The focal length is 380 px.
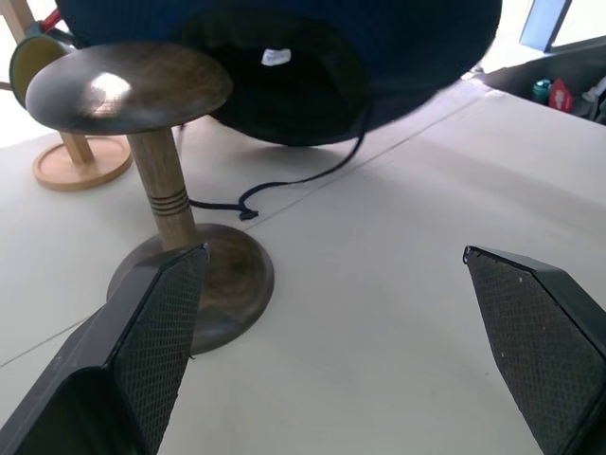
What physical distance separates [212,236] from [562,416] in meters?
0.35

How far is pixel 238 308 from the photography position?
1.058 feet

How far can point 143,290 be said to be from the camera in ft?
0.23

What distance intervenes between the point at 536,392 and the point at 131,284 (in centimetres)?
8.1

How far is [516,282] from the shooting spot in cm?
7.9

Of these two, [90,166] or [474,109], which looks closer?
[90,166]

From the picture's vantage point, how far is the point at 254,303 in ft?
1.08

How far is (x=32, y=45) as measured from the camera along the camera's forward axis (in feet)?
1.29

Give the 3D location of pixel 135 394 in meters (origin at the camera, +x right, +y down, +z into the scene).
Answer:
(-0.028, 0.028, 0.062)

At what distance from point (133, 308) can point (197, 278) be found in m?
0.03

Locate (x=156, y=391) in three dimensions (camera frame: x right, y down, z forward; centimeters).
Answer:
(-2.7, 3.0, 6.9)

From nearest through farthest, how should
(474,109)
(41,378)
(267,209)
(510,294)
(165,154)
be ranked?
(41,378) < (510,294) < (165,154) < (267,209) < (474,109)

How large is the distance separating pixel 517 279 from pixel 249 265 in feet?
0.97

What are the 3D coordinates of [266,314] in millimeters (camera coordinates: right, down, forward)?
(-29, 73, 327)

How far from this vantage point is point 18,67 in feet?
1.33

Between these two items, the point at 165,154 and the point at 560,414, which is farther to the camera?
the point at 165,154

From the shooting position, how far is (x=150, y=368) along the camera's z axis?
0.220ft

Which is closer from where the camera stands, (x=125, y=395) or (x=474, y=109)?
(x=125, y=395)

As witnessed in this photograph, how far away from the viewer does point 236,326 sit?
31.3cm

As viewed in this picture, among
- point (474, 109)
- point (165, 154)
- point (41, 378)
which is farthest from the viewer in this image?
point (474, 109)

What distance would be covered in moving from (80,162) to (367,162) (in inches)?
15.27

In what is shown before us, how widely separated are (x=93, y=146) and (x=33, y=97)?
359 mm

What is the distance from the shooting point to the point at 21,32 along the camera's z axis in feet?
1.34
